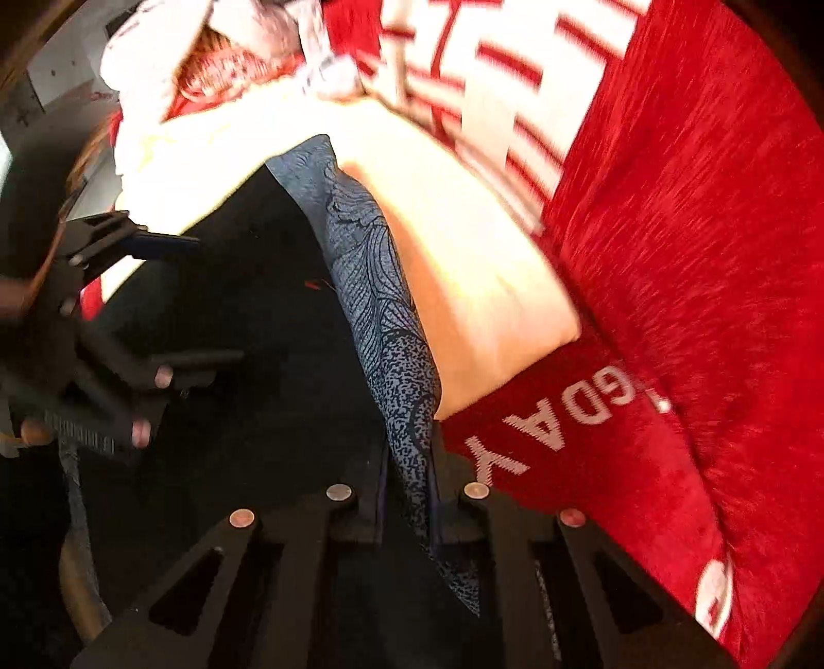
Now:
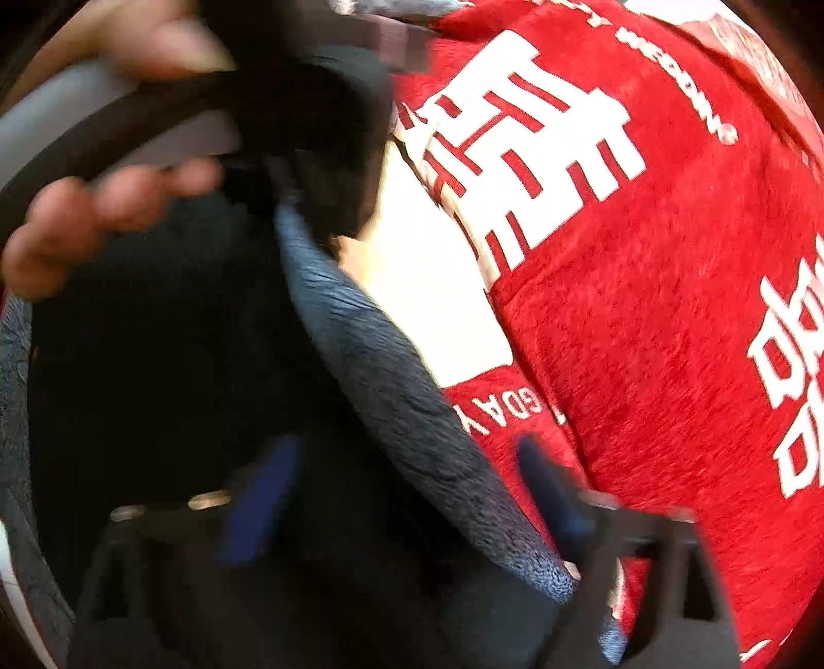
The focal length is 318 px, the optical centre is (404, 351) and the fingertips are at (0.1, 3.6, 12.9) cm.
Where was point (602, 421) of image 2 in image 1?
[719, 410]
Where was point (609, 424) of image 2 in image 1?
[727, 411]
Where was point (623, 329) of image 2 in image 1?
[727, 256]
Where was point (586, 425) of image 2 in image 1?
[694, 417]
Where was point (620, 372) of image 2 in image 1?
[741, 326]
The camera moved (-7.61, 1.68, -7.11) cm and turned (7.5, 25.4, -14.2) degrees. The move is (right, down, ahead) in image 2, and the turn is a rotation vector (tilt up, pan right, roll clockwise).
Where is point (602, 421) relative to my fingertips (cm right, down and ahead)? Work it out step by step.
Match in image 1: (719, 410)
Lens distortion: too large to triangulate
Depth ≈ 27.3 cm
Right of the camera ≈ 20.3 cm
Down from the camera ≈ 7.1 cm
Offset = (right, down, depth) - fingertips = (20.3, 7.1, 27.3) - (0.1, 3.6, 12.9) = (20.2, 3.5, 14.4) cm
Would the fingertips close on that exact spot? no
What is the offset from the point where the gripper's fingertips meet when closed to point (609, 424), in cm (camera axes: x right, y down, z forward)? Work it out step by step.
Match in image 1: (727, 411)
Lens distortion: too large to triangulate
Depth ≈ 26.7 cm
Right of the camera ≈ 20.8 cm
Down from the camera ≈ 7.4 cm
Offset = (right, down, depth) - fingertips = (20.8, 7.4, 26.7) - (0.1, 3.6, 12.9) = (20.7, 3.8, 13.8) cm
Would the fingertips close on that exact spot? no
